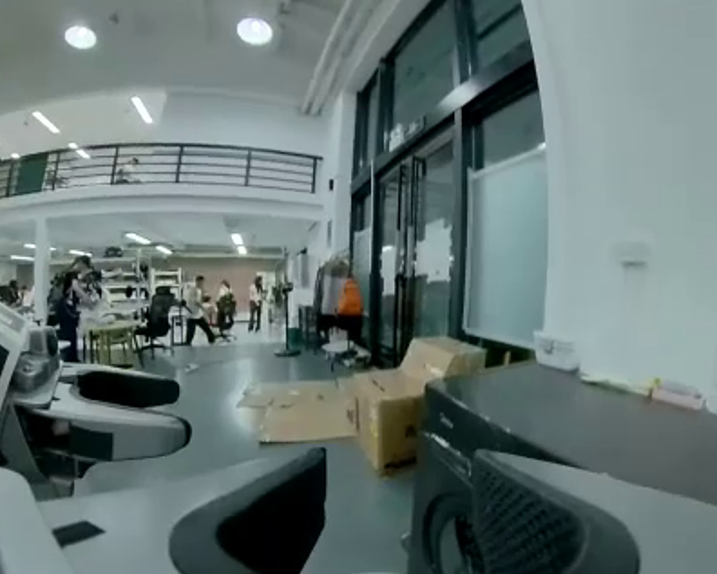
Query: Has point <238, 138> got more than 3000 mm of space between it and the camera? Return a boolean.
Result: True
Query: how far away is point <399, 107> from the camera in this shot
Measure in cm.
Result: Roughly 321.7 cm from the viewpoint.
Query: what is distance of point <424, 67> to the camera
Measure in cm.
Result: 265.9 cm.
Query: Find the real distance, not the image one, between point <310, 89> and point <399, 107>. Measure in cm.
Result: I get 220.7 cm.
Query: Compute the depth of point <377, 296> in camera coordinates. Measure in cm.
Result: Roughly 342.8 cm.
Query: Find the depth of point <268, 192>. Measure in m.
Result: Maybe 4.596 m.
